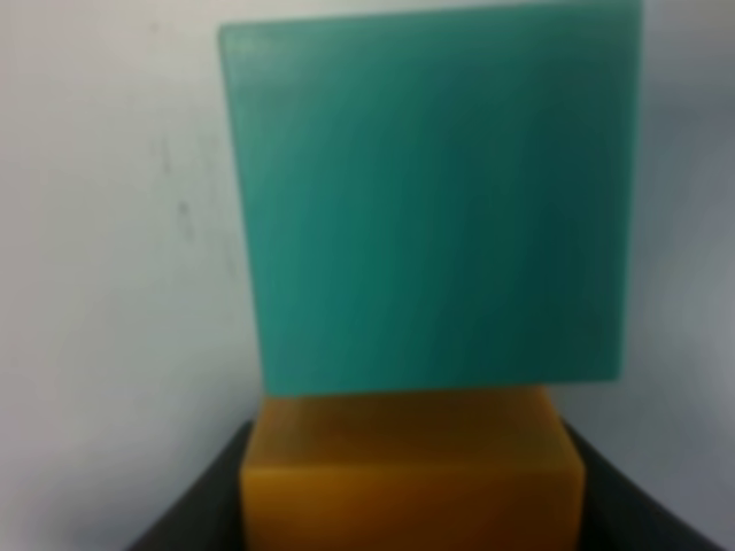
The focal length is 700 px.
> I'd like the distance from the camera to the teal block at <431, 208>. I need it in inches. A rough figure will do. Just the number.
3
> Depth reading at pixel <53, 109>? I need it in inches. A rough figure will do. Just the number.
5
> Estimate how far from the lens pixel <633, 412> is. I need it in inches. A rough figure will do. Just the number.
6
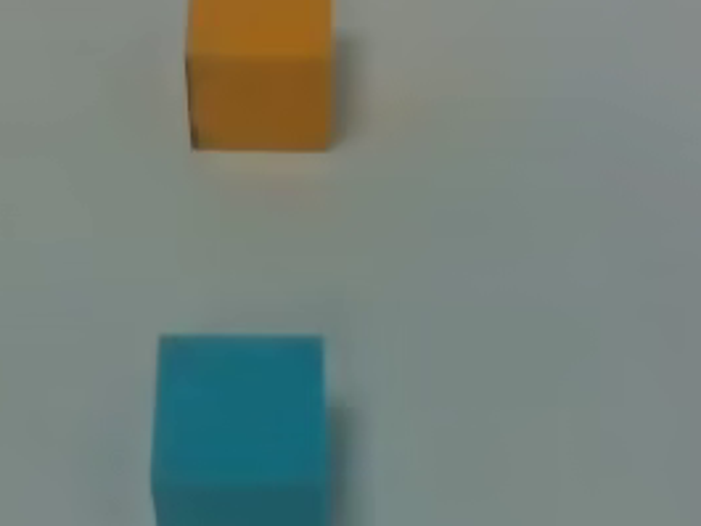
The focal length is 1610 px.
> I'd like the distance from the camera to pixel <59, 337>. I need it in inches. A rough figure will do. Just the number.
17
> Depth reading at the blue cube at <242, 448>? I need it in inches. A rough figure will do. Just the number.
15
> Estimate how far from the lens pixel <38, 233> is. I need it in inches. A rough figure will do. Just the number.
18
